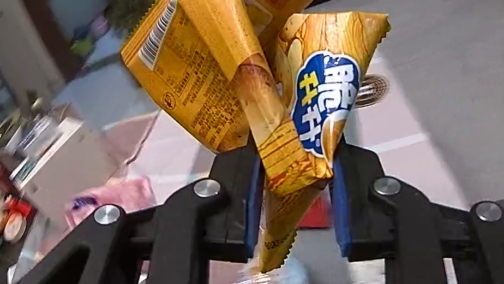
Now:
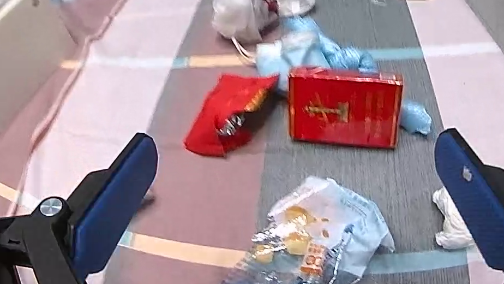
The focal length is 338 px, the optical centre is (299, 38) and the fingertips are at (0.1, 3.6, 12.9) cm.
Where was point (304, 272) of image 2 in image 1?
out of view
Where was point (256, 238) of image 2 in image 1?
out of view
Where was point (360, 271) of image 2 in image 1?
out of view
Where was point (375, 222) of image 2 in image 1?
[297, 274]
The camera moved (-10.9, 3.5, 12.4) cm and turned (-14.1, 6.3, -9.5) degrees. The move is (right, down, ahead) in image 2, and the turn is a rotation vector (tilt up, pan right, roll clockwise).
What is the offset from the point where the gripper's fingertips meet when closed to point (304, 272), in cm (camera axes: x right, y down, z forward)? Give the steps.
Match in image 1: out of view, so can't triangulate
Depth ≈ 18.6 cm
Right of the camera ≈ 0.4 cm
Down from the camera ≈ 15.7 cm
Offset = (right, down, depth) - fingertips = (0.4, 15.7, 18.6) - (0.1, 3.6, 12.9) = (0.3, 12.1, 5.7) cm
If I closed now, would that point be between the fingertips? no
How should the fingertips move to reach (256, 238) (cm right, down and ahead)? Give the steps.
Match in image 1: out of view, so can't triangulate
Depth ≈ 19.6 cm
Right of the camera ≈ -2.9 cm
Down from the camera ≈ 13.4 cm
Offset = (right, down, depth) - fingertips = (-2.9, 13.4, 19.6) - (0.1, 3.6, 12.9) = (-3.0, 9.8, 6.7) cm
If I closed now, would that point be between the fingertips? no
